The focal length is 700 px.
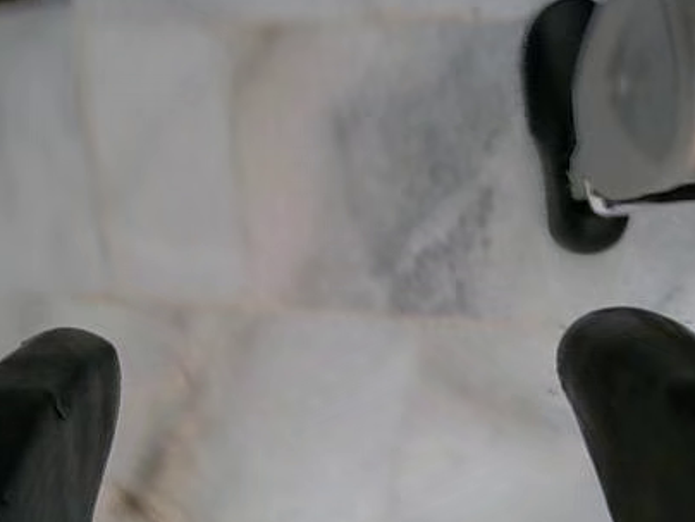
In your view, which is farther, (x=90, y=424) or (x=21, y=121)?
(x=21, y=121)

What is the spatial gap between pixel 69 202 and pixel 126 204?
6.4cm

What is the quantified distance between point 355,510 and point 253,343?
19.1 cm

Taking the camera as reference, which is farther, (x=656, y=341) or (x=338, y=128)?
(x=338, y=128)

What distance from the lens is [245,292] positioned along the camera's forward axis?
65.4 centimetres

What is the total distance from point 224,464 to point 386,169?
332 millimetres

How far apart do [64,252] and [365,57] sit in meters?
0.352

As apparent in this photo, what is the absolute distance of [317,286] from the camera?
0.640 meters

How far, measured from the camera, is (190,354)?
0.676 m

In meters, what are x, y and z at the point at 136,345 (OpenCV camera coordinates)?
(-0.213, 0.085, 0.687)

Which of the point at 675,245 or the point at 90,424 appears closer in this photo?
the point at 90,424

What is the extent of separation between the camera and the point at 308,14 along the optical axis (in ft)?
1.976

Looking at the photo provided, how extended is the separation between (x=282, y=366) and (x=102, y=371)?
57.6 cm

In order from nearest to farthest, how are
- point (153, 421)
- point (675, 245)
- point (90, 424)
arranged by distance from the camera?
point (90, 424) → point (675, 245) → point (153, 421)

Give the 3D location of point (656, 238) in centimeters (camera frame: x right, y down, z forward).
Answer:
(24.8, -1.7, 58.3)

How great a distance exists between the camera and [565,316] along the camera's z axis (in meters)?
0.605

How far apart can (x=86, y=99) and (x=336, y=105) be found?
23.9 centimetres

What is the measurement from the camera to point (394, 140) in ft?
1.993

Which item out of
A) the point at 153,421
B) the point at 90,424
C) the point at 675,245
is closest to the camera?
the point at 90,424

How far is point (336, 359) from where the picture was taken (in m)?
0.647

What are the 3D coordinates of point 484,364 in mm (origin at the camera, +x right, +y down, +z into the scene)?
(121, 92, 623)

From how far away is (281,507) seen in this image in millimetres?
683

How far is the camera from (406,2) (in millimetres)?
587
